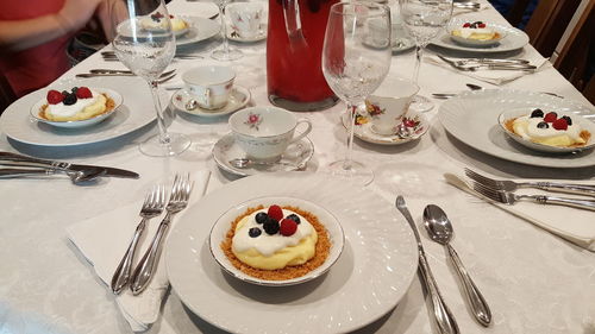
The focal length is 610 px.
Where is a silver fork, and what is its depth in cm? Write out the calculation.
Location: (156, 243)
Endpoints: (133, 294), (188, 174)
Span in pixels = √((188 - 133)² + (294 - 174)²) = 132 px
Real span ≈ 15.1 cm
Distance = focal length × real span / span in pixels = 610 × 15.1 / 132 = 69.8 cm
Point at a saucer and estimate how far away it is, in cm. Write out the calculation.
Location: (286, 162)
Endpoints: (213, 156), (311, 157)
Span in pixels = √((311 - 213)² + (157 - 156)²) = 98 px
Real span ≈ 14.4 cm
Distance = focal length × real span / span in pixels = 610 × 14.4 / 98 = 89.6 cm
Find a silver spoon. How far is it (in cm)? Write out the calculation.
Location: (444, 238)
Endpoints: (427, 206), (488, 325)
Span in pixels = √((488 - 427)² + (325 - 206)²) = 134 px
Real span ≈ 16.3 cm
Distance = focal length × real span / span in pixels = 610 × 16.3 / 134 = 74.2 cm
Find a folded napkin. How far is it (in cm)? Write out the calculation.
Location: (116, 244)
Endpoints: (132, 329), (135, 202)
Span in pixels = √((135 - 132)² + (329 - 202)²) = 127 px
Real span ≈ 14.9 cm
Distance = focal length × real span / span in pixels = 610 × 14.9 / 127 = 71.6 cm
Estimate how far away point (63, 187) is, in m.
0.834
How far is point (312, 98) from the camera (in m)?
1.041
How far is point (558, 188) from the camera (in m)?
0.813
